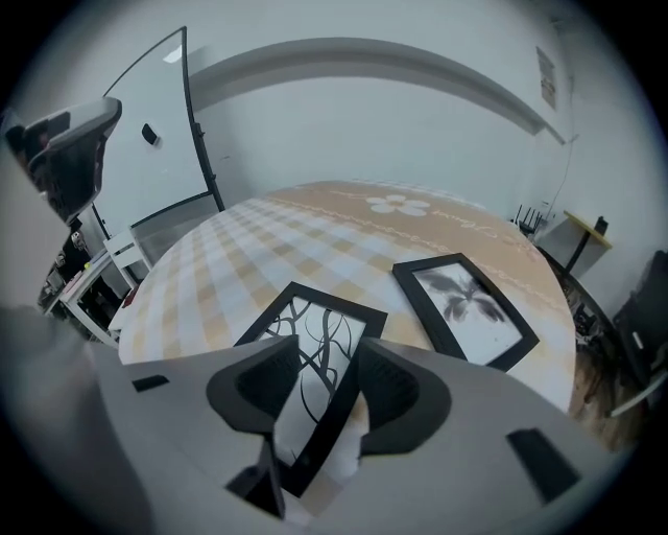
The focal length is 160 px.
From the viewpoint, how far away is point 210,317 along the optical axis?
6.03 inches

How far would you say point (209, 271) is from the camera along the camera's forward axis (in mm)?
228

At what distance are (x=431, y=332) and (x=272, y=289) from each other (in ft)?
0.560

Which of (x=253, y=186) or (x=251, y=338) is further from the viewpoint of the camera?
(x=253, y=186)

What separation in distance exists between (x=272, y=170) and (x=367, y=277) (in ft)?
3.025

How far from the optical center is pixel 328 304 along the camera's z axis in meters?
0.152

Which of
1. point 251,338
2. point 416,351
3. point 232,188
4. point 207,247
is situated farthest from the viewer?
point 232,188

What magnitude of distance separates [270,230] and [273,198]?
33.9 cm

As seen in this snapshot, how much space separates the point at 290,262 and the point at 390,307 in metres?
0.147

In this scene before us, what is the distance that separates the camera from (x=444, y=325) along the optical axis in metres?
0.111

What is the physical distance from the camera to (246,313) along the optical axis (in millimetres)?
155

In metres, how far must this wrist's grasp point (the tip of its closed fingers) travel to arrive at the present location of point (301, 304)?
0.061

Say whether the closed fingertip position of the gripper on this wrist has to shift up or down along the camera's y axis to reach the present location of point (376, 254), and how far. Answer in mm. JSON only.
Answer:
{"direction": "up", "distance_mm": 66}

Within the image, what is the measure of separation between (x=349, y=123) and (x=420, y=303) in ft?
3.133

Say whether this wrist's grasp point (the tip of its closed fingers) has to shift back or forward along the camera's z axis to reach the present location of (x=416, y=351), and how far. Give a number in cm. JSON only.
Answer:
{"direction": "back", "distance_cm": 3.9}

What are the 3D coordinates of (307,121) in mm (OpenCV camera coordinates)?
(-132, -750, 661)

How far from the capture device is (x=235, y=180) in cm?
81.1

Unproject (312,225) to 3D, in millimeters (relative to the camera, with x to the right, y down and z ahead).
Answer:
(-41, -80, 319)

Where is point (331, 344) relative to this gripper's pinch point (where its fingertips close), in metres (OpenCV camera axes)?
(0.006, 0.014, 0.017)

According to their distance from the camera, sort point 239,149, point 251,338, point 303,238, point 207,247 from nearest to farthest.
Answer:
point 251,338
point 303,238
point 207,247
point 239,149

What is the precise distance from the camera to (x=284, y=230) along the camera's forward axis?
316 mm

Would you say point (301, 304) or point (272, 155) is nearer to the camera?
point (301, 304)

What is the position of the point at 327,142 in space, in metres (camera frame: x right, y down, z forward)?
(-0.029, -0.660, 0.736)

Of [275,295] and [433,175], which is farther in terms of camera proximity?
[433,175]

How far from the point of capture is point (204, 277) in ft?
0.708

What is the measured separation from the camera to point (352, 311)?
0.466 feet

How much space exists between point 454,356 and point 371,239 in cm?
19.4
